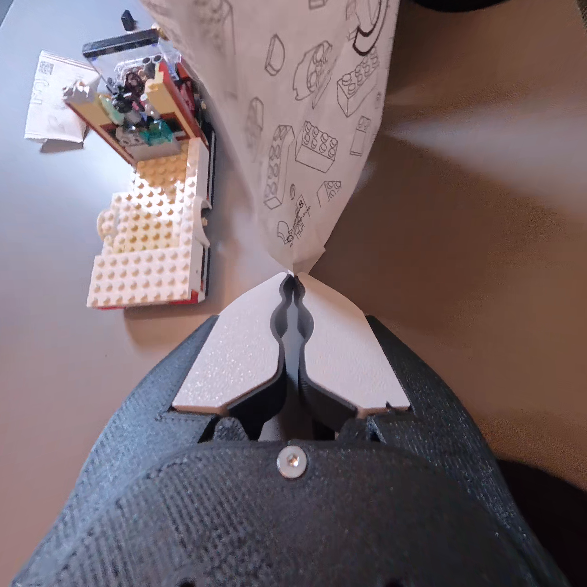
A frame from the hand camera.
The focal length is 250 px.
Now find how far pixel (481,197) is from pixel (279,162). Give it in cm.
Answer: Approx. 13.6 cm.
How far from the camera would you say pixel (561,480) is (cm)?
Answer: Approx. 10.6 cm.
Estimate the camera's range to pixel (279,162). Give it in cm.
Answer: Approx. 8.4 cm.
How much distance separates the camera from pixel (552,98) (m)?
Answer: Approx. 0.158 m.
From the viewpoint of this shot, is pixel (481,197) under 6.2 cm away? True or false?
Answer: False.
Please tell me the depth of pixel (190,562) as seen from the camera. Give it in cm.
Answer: Approx. 3.8 cm.
